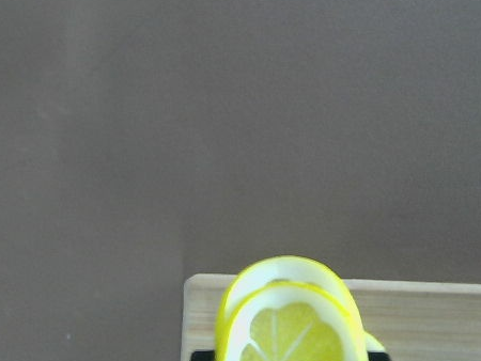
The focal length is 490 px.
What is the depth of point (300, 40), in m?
0.234
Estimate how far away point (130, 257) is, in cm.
22.3
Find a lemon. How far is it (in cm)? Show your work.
Position in the image: (288, 325)
Opposite edges: (227, 324), (357, 324)
Span in pixels = 357 - 227 = 130 px
True span ~ 3.5 cm
Depth = focal length * true span / span in pixels = 490 * 3.5 / 130 = 13.2 cm
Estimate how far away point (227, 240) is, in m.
0.220
